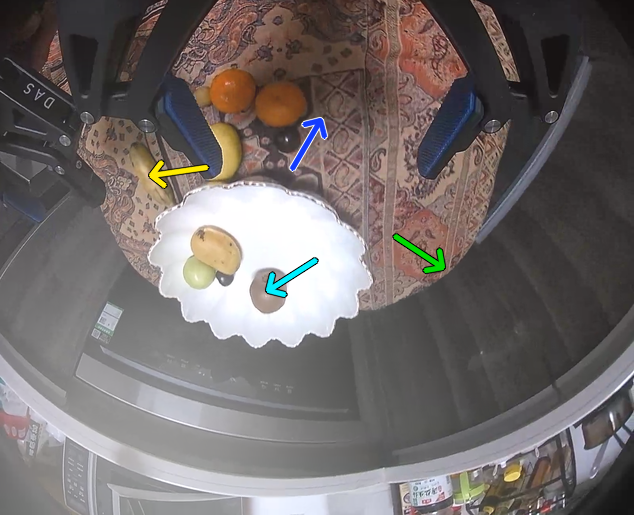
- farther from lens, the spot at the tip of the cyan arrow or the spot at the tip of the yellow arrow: spot at the tip of the cyan arrow
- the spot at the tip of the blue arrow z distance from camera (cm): 23
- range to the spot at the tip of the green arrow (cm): 38
